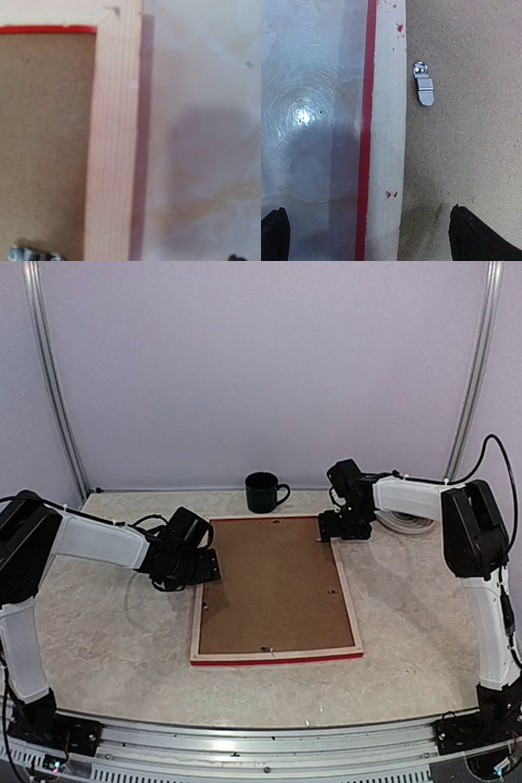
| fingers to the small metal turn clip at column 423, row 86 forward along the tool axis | 4.1 centimeters |
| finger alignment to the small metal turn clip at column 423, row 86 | 2.8 centimeters to the right, 4.9 centimeters up |
